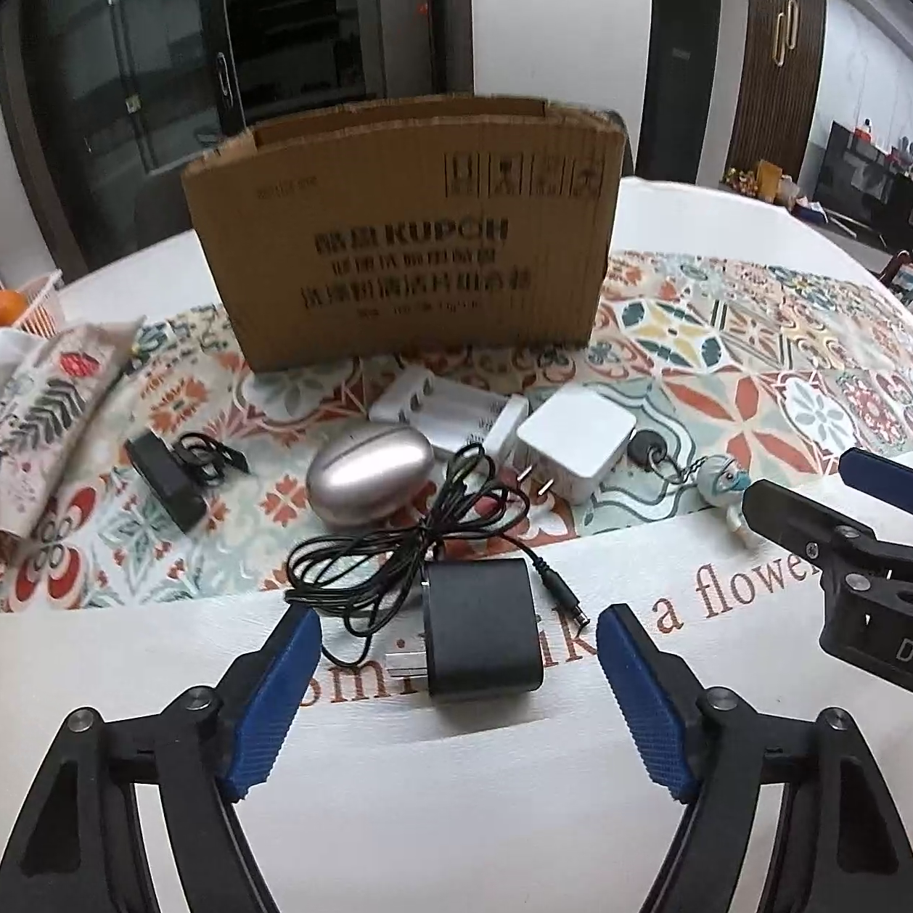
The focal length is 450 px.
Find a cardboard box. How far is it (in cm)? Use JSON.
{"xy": [444, 220], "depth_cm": 19.8}
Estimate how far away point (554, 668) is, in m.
0.168
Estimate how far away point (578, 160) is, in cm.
16.9
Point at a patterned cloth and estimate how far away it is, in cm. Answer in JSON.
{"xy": [779, 368], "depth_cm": 27.5}
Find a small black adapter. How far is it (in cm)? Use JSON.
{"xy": [480, 623], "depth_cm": 15.2}
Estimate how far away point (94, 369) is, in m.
0.255
